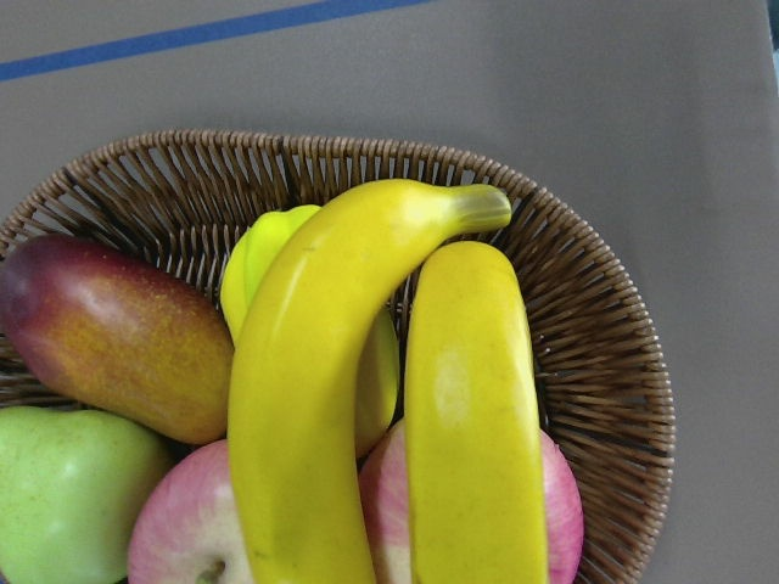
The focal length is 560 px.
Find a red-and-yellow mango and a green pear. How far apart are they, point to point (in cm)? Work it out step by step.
Red-and-yellow mango: pixel (117, 341), depth ≈ 21.6 cm
Green pear: pixel (61, 499), depth ≈ 21.3 cm
Gap across the image ≈ 6.3 cm
Depth gap = 21.6 - 21.3 = 0.3 cm
Total distance = √(gap across the image² + depth gap²) = √(6.3² + 0.3²) = 6.3 cm
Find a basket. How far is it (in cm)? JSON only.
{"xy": [609, 364], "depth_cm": 22.0}
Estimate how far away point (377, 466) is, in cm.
19.1
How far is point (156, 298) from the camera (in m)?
0.226
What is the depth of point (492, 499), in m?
0.129
